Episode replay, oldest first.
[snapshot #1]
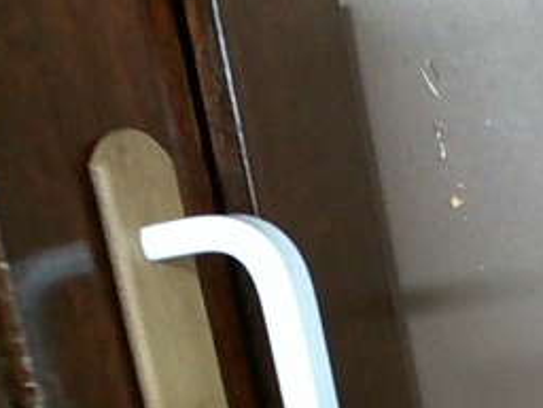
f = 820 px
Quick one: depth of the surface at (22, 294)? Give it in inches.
5.8

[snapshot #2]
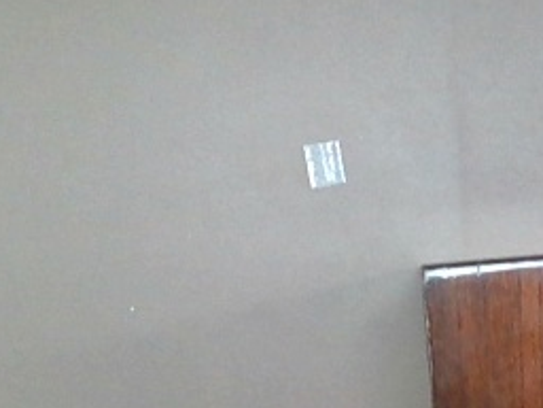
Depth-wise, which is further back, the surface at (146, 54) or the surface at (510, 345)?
surface at (146, 54)

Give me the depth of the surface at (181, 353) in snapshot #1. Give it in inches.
7.2

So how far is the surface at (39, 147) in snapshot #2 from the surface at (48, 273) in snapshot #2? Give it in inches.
3.4

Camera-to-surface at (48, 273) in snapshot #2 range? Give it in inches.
23.7

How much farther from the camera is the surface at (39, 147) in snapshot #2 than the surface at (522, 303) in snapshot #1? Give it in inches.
12.1

